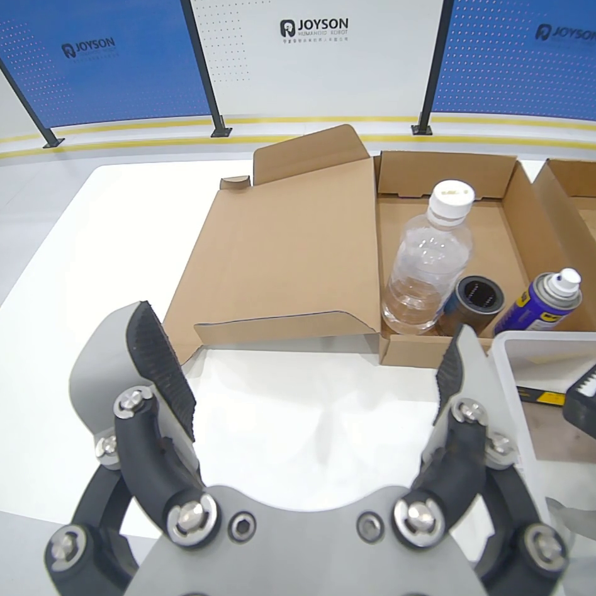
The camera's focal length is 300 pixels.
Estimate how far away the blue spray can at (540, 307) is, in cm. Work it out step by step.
Real size ≈ 4.4 cm
Endpoints: (524, 291), (557, 324)
Size in pixels = √((557 − 524)² + (324 − 291)²) = 47 px
Depth = focal length × real size / size in pixels = 300 × 4.4 / 47 = 28.1 cm
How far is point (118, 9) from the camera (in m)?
1.628
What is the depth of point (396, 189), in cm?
48.5
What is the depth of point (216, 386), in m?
0.343
